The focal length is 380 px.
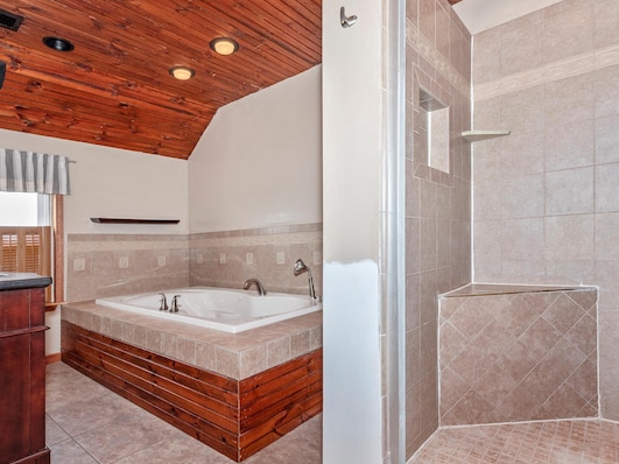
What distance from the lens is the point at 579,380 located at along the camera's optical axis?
221cm

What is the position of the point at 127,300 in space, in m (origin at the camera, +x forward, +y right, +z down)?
(3.38, -1.64, 0.62)

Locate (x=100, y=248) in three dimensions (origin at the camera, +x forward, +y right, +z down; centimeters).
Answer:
(373, -208, 17)

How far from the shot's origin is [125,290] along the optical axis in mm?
3882

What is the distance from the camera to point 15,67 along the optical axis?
106 inches

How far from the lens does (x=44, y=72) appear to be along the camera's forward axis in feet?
9.28

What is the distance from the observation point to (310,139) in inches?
131

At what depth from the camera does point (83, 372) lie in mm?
3033

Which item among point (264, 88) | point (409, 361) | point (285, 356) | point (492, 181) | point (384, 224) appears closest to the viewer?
point (384, 224)

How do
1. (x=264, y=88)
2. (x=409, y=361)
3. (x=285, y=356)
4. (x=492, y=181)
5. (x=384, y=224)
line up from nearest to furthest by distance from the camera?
(x=384, y=224), (x=409, y=361), (x=285, y=356), (x=492, y=181), (x=264, y=88)

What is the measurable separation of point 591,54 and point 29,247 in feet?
14.5

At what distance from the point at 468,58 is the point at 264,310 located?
8.22 ft

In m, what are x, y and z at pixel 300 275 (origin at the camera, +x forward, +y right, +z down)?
(3.37, -0.09, 0.39)

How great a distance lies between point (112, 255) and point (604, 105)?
4125mm

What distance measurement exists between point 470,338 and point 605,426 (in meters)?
0.89

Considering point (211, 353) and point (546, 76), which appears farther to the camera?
point (546, 76)

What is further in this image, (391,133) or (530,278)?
(530,278)

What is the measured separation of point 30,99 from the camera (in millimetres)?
2992

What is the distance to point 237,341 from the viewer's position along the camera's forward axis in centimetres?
204

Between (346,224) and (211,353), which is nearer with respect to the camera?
(346,224)

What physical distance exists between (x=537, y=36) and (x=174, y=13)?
232cm

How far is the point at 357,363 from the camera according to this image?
1.37 m

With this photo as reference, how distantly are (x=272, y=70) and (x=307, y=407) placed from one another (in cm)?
268
